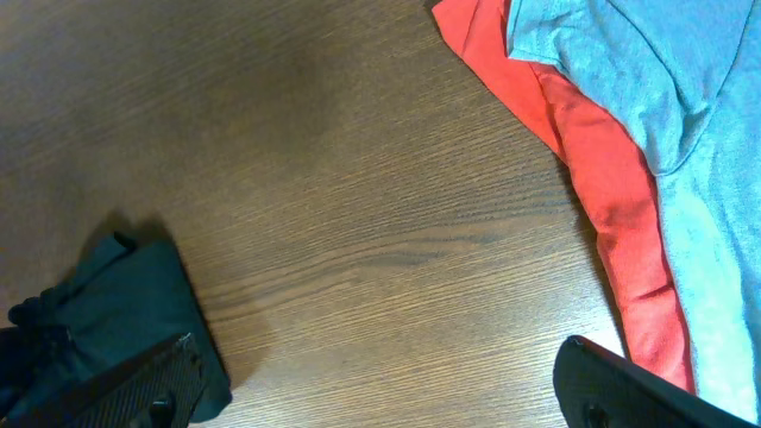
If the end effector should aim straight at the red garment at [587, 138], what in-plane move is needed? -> 12.2 cm right / 1.7 cm up
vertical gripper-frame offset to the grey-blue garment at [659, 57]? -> 6.2 cm up
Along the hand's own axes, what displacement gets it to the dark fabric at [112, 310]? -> 21.6 cm left / 13.0 cm down / 17.6 cm forward
